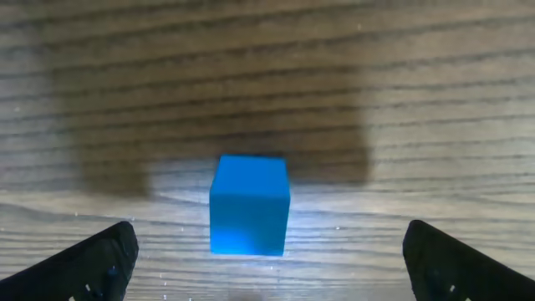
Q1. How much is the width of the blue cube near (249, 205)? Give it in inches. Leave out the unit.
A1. 1.0

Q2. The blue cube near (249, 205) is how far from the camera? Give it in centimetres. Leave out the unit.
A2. 8.9

